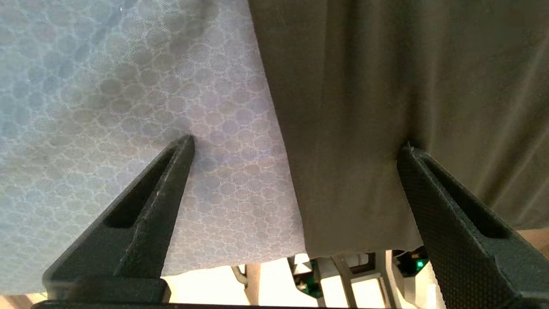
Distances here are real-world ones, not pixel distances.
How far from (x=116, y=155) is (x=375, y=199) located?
0.426 feet

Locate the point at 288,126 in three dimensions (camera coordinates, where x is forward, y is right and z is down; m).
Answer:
(0.124, 0.006, -0.014)

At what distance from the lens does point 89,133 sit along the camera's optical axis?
4.55 inches

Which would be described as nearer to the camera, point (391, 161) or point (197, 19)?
point (197, 19)

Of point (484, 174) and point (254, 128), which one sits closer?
point (254, 128)

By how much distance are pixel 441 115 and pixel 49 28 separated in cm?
16.5

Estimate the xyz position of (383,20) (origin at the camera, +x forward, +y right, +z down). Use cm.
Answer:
(10.4, 4.1, -5.1)

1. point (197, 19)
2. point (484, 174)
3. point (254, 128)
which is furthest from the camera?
point (484, 174)

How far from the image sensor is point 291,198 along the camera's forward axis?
14.7 centimetres

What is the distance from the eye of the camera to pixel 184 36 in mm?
98

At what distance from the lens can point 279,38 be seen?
0.332 feet

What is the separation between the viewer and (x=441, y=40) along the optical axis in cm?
11.3

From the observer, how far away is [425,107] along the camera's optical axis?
12.5 centimetres

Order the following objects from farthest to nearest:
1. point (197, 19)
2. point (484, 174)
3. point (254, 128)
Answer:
point (484, 174) > point (254, 128) > point (197, 19)

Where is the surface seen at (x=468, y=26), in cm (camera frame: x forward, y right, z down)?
(11.3, 7.9, -5.3)

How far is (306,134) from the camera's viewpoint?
12.7 cm

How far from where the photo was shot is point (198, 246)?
0.535ft

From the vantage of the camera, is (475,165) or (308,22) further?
(475,165)

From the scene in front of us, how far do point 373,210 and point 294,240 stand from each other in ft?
0.161

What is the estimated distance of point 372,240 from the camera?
6.78 inches

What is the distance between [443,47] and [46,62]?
154mm

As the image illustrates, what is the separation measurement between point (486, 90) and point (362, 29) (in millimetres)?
71

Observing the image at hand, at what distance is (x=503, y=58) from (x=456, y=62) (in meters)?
0.020
